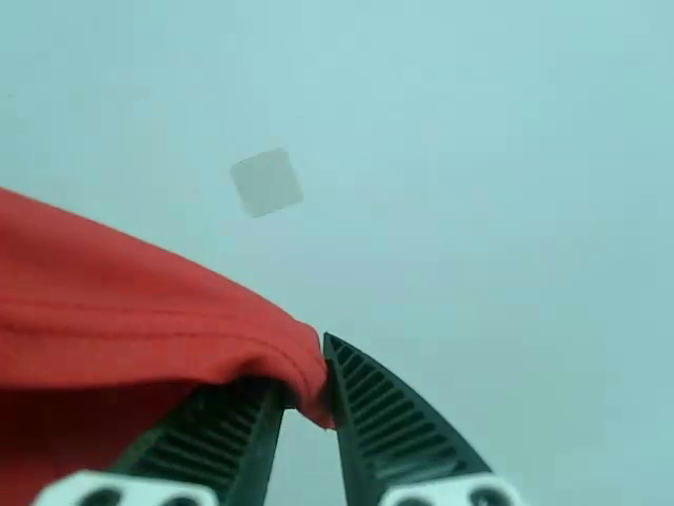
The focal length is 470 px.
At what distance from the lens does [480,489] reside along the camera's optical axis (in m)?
0.074

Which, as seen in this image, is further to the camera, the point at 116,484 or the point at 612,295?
the point at 612,295

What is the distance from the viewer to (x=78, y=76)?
1.536 feet

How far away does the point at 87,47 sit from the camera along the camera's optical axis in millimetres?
469

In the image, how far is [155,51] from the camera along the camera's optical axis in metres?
0.472

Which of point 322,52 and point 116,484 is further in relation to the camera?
point 322,52

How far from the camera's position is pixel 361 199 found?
474 mm

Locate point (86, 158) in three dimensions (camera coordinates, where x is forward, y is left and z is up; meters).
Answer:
(0.471, 0.257, 0.094)

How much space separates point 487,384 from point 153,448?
0.445 m

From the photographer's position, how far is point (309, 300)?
482 mm

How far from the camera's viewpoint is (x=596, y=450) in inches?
19.03

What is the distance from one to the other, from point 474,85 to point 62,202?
16.67 inches

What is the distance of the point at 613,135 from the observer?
46.0 cm

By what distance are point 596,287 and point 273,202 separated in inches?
13.06

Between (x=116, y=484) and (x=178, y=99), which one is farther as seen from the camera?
(x=178, y=99)

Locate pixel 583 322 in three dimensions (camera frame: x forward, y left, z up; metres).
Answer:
(0.474, -0.235, -0.068)

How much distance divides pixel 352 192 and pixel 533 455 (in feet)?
1.065

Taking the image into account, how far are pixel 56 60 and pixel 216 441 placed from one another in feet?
1.694

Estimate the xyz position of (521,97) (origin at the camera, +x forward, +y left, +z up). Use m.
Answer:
(0.462, -0.169, 0.151)

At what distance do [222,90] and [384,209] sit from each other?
200mm

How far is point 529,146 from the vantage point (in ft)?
1.525
